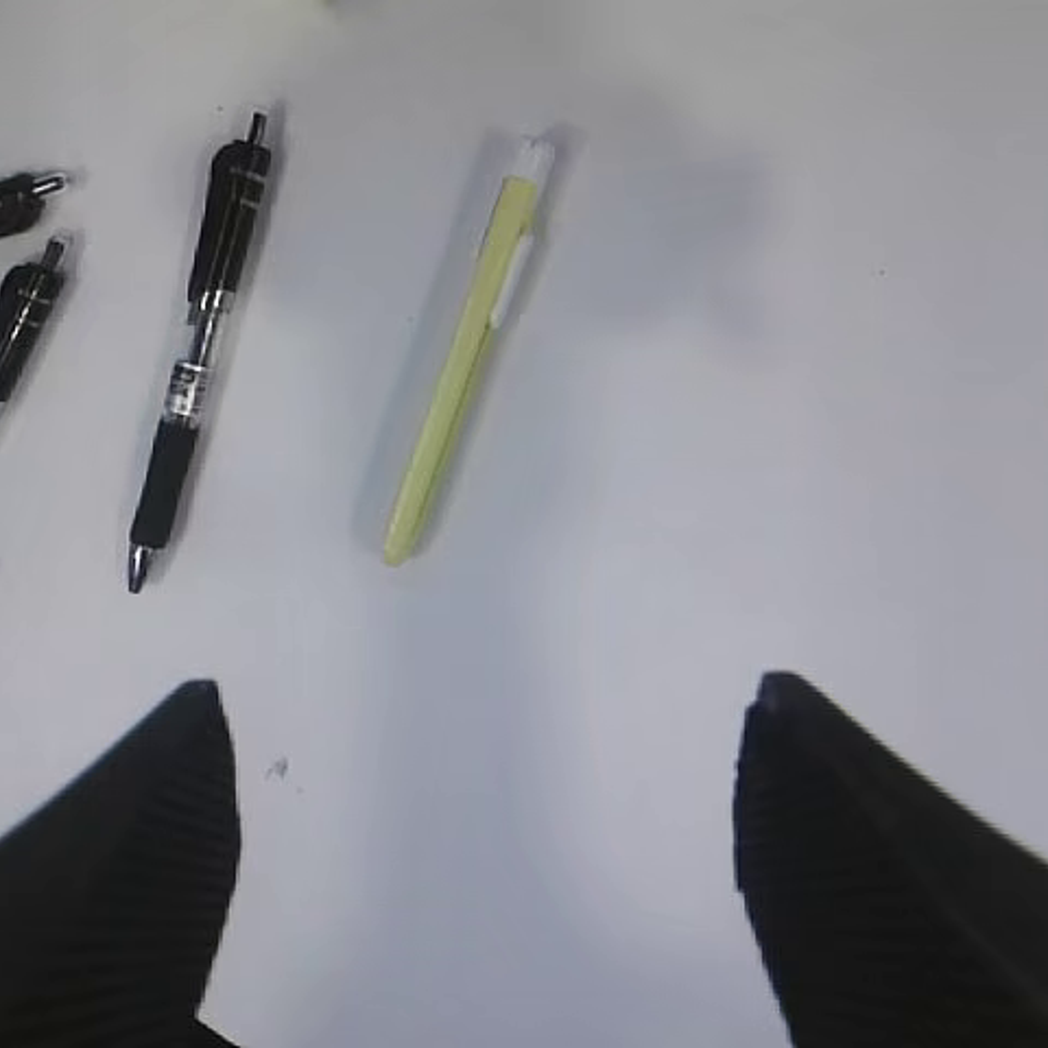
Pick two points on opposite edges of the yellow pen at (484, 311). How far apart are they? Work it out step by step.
True span ≈ 12.6 cm
Opposite edges: (401, 561), (542, 141)
Span in pixels = sqrt((542 - 401)^2 + (561 - 141)^2) = 443 px
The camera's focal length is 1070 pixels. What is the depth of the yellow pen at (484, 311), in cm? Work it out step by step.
Depth = focal length * true span / span in pixels = 1070 * 12.6 / 443 = 30.4 cm
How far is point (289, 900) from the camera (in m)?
0.340
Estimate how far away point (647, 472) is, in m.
0.311
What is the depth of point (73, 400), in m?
0.334
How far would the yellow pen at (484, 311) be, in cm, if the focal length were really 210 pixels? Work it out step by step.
Depth = focal length * true span / span in pixels = 210 * 12.6 / 443 = 6.0 cm
